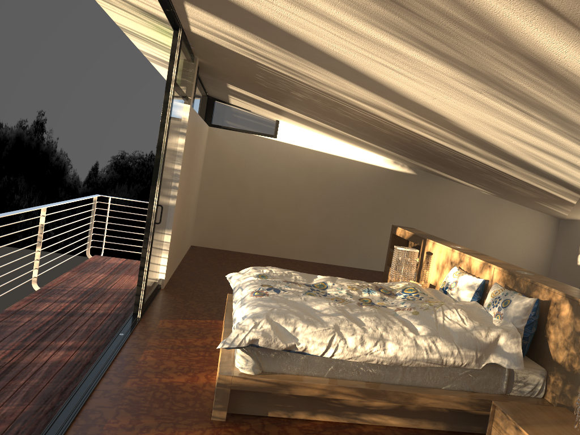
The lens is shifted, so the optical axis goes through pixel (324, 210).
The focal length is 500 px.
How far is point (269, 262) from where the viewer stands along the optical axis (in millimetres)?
7924

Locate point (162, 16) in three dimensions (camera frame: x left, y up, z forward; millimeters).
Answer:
(1289, 1538, 3984)

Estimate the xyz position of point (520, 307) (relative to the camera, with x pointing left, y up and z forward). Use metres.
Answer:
(-1.31, -0.66, 3.36)

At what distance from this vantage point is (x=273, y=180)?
27.6 ft

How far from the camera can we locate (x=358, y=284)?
13.6ft

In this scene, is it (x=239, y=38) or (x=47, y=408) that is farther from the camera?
(x=239, y=38)

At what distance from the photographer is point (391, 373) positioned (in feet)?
10.1

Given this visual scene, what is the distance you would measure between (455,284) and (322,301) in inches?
57.6

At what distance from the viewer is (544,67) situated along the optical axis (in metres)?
2.47

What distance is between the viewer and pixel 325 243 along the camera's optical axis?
8653 mm

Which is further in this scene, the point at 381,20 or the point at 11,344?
the point at 11,344

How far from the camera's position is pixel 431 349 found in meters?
3.09

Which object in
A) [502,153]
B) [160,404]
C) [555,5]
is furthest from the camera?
[502,153]

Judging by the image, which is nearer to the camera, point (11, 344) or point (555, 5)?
point (555, 5)

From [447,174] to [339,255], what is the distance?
7.49 feet

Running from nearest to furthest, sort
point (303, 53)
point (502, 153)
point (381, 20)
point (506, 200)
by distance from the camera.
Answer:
1. point (381, 20)
2. point (303, 53)
3. point (502, 153)
4. point (506, 200)

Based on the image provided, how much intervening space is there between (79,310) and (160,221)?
3.31ft

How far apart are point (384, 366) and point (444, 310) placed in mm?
673

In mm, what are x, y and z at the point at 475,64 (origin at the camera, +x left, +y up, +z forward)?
(-826, 799, 2744)

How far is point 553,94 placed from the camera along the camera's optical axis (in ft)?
9.25

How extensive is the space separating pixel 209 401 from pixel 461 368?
1.57 meters

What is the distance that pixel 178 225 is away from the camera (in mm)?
5855

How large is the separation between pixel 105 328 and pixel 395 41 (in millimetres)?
3046
